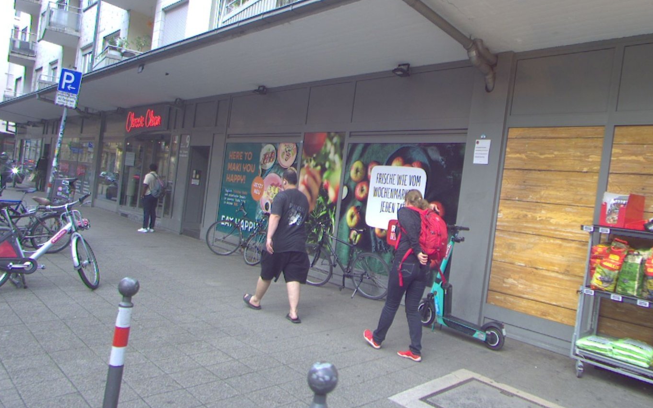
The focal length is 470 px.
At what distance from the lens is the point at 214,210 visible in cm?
1125

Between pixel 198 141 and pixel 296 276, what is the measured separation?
7586mm

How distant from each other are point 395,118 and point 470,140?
4.87ft

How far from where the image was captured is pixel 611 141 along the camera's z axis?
4.83 meters

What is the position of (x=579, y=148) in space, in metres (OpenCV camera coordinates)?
(2.83, -0.60, 5.10)

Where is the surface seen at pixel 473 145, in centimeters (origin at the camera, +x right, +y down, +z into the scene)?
(190, -73, 598)

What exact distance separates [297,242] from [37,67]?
2531 cm

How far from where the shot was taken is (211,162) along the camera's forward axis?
11.5 metres

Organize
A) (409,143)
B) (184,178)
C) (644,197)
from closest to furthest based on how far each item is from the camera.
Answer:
(644,197) < (409,143) < (184,178)

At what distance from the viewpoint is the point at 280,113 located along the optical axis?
9.50 meters

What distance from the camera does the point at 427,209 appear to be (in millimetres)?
4642

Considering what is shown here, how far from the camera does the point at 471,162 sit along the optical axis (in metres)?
6.00

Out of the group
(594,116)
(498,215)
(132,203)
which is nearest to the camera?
(594,116)

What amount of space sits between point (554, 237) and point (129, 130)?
537 inches

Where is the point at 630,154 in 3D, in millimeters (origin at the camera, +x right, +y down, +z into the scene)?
(3172, -503, 4713)

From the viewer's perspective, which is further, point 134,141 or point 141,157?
point 134,141

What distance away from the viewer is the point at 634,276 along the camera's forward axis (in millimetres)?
4032

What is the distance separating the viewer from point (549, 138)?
5.34m

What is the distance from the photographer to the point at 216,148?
37.5ft

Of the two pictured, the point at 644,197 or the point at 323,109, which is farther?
the point at 323,109

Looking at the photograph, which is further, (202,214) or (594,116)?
(202,214)

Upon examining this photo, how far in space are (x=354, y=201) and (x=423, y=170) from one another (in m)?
1.44

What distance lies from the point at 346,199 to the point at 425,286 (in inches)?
139
